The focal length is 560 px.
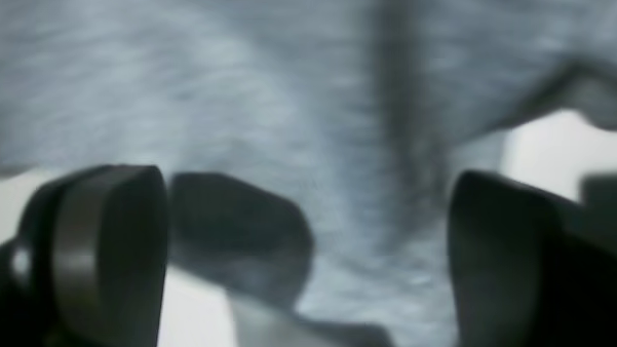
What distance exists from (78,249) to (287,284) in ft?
0.276

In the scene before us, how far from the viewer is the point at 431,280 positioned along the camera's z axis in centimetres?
13.8

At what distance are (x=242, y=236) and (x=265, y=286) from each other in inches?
0.62

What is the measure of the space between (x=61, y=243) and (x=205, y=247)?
83 mm

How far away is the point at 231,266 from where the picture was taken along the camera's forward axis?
15.7cm

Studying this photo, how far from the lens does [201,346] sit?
16.6cm

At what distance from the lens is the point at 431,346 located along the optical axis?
14.1cm

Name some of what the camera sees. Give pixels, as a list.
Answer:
- t-shirt (277, 35)

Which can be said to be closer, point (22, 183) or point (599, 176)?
point (599, 176)

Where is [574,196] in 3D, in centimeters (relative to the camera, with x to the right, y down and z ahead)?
(6.1, 0.6, 13.0)

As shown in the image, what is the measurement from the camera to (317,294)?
0.150 meters

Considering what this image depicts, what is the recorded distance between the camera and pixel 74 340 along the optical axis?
0.261ft

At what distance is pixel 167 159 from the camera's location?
15.7 cm

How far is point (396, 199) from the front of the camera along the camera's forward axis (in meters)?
0.134

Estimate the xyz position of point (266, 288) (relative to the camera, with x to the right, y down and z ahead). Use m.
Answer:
(-0.012, 0.033, 0.156)

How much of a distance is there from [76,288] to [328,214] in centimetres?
7.7
